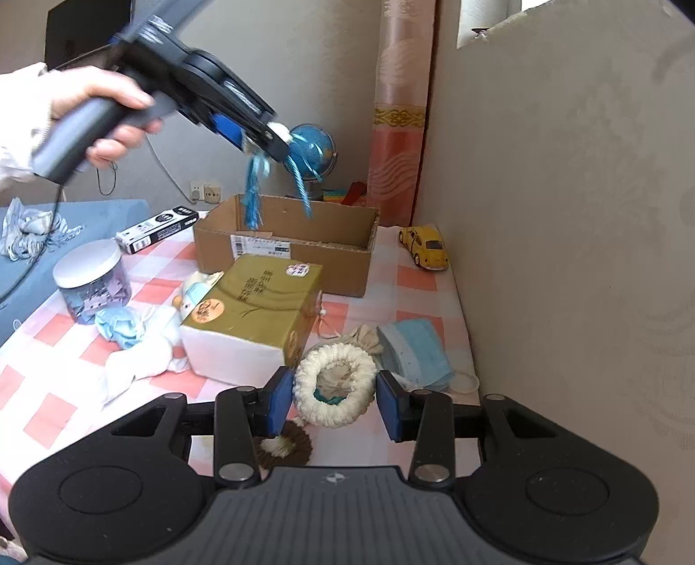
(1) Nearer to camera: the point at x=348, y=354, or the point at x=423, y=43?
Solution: the point at x=348, y=354
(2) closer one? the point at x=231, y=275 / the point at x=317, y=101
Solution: the point at x=231, y=275
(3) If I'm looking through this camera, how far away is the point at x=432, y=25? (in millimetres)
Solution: 686 mm
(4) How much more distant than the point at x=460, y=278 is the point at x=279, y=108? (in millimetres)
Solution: 782 mm
